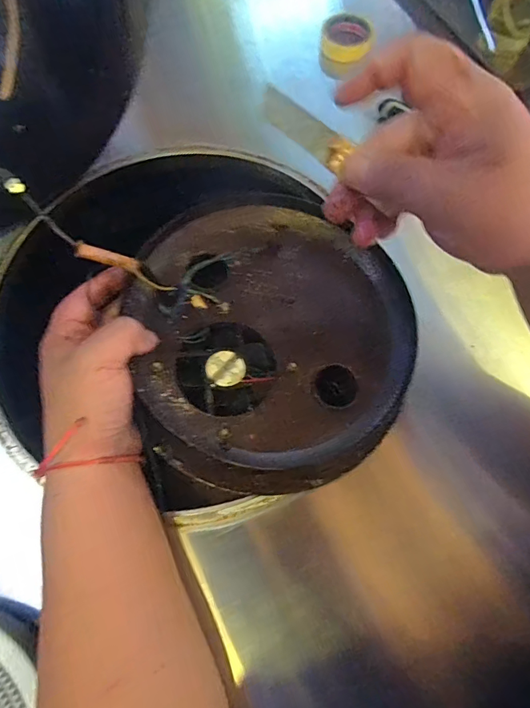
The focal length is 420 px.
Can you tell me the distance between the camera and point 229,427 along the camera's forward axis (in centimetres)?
30.3

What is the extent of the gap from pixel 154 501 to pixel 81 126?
36.7cm

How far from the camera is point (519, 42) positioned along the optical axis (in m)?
0.49

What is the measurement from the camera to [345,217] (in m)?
0.25

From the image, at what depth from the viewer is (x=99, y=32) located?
388mm

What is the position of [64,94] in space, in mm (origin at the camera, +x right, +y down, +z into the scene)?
(-191, -248, 403)

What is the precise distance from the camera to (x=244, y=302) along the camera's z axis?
0.34 m

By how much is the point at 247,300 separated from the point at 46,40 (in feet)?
0.98

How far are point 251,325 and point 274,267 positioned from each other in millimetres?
54

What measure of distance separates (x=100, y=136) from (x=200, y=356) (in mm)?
279

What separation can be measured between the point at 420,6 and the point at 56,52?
421 mm

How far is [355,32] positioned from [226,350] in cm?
42.0

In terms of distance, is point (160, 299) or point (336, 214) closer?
point (336, 214)

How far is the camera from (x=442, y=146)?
0.21 m

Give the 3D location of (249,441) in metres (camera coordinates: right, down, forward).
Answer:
(-0.011, 0.062, 0.300)

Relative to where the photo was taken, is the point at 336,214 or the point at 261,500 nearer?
the point at 336,214

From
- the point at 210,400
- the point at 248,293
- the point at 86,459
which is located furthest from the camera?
the point at 248,293

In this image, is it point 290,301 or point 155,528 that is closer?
point 155,528

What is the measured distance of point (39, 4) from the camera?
1.177ft

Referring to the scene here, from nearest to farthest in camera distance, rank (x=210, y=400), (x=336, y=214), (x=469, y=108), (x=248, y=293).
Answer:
(x=469, y=108)
(x=336, y=214)
(x=210, y=400)
(x=248, y=293)

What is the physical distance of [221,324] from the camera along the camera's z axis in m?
0.33

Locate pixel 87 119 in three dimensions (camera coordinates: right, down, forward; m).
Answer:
(-0.177, -0.233, 0.422)

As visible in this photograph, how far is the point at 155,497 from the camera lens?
1.038 ft
